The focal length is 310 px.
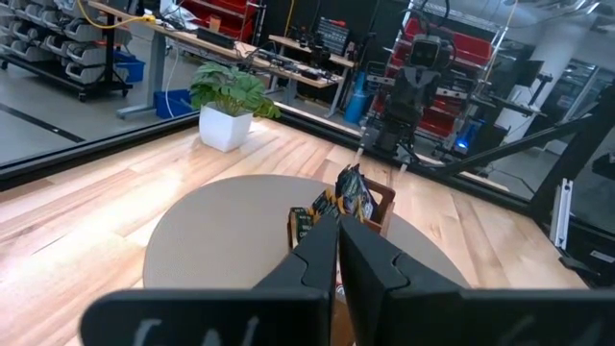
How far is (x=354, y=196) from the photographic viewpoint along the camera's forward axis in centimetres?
38.5

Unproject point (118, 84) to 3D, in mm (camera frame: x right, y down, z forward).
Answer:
(-1778, -852, 2863)

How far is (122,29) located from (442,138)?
373.1 cm

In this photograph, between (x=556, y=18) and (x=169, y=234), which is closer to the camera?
(x=169, y=234)

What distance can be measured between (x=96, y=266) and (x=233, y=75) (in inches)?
13.10

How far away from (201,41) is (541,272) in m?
2.212

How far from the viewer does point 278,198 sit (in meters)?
0.448

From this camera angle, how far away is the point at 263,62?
2037mm

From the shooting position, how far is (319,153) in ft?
2.186

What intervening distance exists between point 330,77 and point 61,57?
2263 millimetres

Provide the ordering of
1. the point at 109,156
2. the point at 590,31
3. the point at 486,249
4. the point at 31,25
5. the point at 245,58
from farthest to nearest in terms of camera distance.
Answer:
the point at 590,31, the point at 31,25, the point at 245,58, the point at 486,249, the point at 109,156

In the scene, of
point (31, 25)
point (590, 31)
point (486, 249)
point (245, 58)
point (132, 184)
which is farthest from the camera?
point (590, 31)

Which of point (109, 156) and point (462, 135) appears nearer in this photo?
point (109, 156)

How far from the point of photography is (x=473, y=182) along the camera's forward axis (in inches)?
29.08

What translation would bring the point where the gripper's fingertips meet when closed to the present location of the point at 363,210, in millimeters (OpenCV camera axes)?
(58, 25, 284)

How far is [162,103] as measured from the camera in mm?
2706

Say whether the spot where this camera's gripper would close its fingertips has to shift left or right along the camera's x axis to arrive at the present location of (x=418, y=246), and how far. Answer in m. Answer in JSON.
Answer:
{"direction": "right", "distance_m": 0.145}

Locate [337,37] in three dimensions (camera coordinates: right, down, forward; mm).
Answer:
(417, -2072, 4661)

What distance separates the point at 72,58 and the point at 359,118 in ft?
11.090

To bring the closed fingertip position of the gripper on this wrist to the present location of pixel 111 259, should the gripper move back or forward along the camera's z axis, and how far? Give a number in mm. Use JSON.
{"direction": "forward", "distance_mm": 163}

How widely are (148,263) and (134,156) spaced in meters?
0.216

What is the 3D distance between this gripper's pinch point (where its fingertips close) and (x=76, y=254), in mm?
269

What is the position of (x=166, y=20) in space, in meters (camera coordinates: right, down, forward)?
(-1.053, -1.140, 2.265)

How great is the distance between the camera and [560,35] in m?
3.573

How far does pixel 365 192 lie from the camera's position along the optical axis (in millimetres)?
414

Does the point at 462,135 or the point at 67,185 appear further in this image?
the point at 462,135

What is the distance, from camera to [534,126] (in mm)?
3727
